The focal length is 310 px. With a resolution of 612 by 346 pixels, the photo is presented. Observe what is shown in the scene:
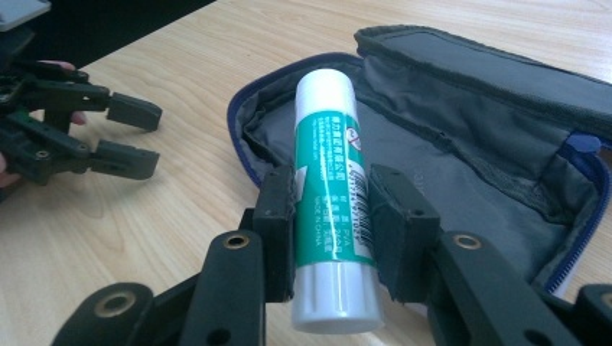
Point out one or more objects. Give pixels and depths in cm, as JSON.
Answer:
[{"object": "wooden table", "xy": [108, 232], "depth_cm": 21.5}, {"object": "green-and-white glue stick", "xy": [332, 195], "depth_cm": 9.0}, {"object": "open grey pencil case", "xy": [468, 137], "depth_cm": 20.7}]

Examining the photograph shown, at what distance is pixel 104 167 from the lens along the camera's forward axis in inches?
8.37

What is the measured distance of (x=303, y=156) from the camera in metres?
0.101

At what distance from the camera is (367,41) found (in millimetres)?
261

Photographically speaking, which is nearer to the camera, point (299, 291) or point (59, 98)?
point (299, 291)

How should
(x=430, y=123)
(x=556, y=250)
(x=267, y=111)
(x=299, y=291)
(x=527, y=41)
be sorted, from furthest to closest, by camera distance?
(x=527, y=41), (x=267, y=111), (x=430, y=123), (x=556, y=250), (x=299, y=291)

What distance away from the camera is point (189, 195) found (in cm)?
22.7

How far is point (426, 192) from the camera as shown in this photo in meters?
0.190

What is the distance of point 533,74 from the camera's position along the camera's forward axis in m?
0.214

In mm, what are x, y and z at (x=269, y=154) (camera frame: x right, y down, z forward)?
(-25, -12, 219)

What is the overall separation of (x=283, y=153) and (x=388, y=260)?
15.4 cm

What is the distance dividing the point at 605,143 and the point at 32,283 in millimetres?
336

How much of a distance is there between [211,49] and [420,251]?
0.369 meters

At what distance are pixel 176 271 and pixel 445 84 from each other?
21.3 cm

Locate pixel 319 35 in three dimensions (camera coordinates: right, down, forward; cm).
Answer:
(1.6, -15.6, 35.5)

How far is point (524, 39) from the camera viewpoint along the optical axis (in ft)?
0.960

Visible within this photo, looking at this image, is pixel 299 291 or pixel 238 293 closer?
pixel 238 293

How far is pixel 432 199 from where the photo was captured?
0.610 ft
